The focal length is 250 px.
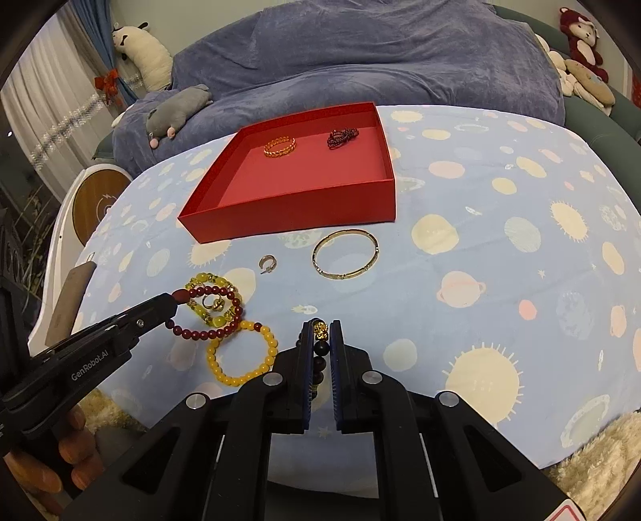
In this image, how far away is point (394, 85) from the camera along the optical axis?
689 mm

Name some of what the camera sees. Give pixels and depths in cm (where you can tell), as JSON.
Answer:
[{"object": "amber bead bracelet", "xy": [273, 345]}, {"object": "red bracelet", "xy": [202, 333]}, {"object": "gold bangle", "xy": [341, 277]}, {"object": "black bead bracelet", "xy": [322, 350]}, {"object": "red box", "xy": [296, 218], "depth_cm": 24.4}]

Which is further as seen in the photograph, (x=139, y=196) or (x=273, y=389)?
(x=139, y=196)

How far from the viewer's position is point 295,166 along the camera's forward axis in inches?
13.34

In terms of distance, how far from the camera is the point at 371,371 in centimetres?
8.2

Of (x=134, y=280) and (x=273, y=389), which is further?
(x=134, y=280)

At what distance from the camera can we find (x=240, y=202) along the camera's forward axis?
0.752 ft

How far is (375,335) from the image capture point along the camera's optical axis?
7.02 inches

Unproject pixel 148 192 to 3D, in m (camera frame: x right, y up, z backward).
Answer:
(-0.416, 0.186, -0.470)

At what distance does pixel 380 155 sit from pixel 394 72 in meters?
0.753

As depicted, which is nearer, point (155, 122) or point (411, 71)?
point (411, 71)

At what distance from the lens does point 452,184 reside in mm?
251

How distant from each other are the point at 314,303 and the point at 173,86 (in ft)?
6.143

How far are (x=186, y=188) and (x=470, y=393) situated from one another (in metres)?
0.510

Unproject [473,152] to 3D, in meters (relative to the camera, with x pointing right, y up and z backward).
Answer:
(0.217, 0.168, -0.279)

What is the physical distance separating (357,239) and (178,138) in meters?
1.146

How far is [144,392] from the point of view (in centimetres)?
18.8

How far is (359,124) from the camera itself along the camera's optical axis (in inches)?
14.31
